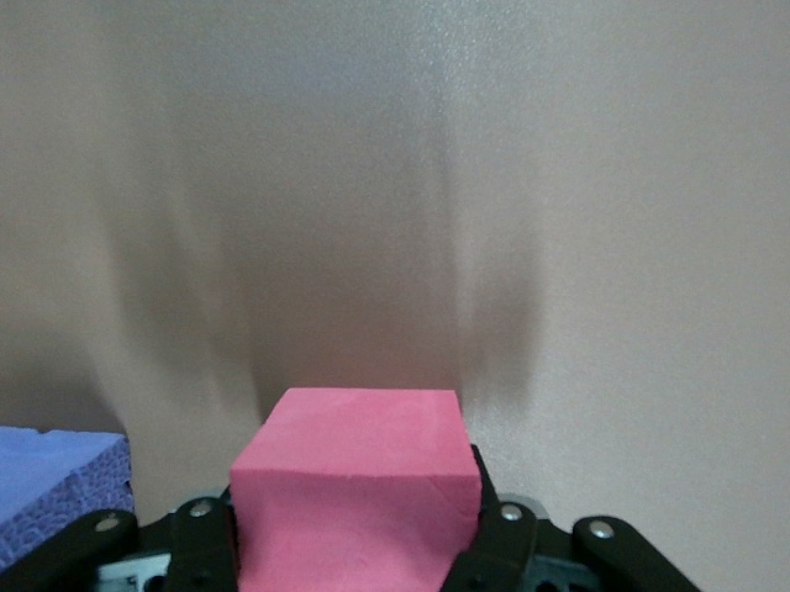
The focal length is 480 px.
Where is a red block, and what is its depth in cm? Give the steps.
Position in the image: (354, 486)
Opposite edges: (231, 490), (479, 490)
Apparent span = 479 − 231 = 248 px
Physical span ≈ 5.9 cm
Depth = focal length × physical span ÷ apparent span = 480 × 5.9 ÷ 248 = 11.4 cm
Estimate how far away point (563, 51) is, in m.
0.15
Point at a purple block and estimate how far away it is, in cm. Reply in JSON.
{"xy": [58, 475], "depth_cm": 14.7}
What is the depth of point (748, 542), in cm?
17.4
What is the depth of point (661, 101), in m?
0.15
